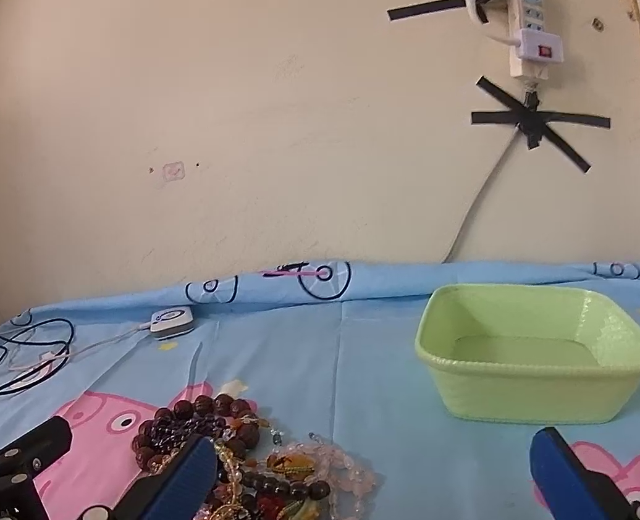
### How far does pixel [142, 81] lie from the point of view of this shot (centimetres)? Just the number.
49.5

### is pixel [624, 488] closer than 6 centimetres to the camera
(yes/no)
No.

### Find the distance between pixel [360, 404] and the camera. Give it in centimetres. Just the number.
26.7

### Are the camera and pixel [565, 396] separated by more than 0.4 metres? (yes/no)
No.

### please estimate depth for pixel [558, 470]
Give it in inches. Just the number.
2.8

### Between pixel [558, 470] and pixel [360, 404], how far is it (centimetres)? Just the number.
20.7

